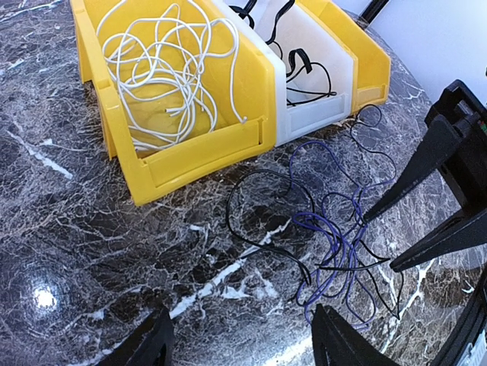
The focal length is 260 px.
The gripper backs away from the yellow bin at [205, 156] by moving to the right.
In the image, the sideways direction away from the white bin at [312, 114] for the gripper is left.
